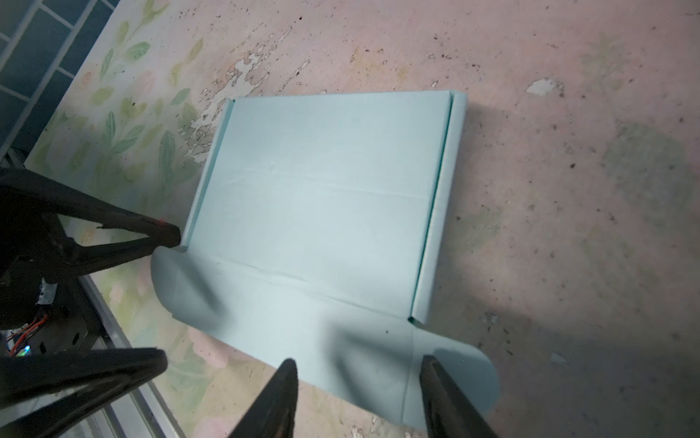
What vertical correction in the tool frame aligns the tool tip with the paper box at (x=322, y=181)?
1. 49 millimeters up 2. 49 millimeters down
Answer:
1. 49 millimeters up
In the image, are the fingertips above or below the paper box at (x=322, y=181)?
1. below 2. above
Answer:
1. below
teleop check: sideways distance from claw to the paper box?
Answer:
16 millimeters left
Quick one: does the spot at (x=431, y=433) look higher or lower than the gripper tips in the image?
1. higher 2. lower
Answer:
2. lower
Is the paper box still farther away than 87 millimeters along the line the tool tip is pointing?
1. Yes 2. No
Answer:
2. No
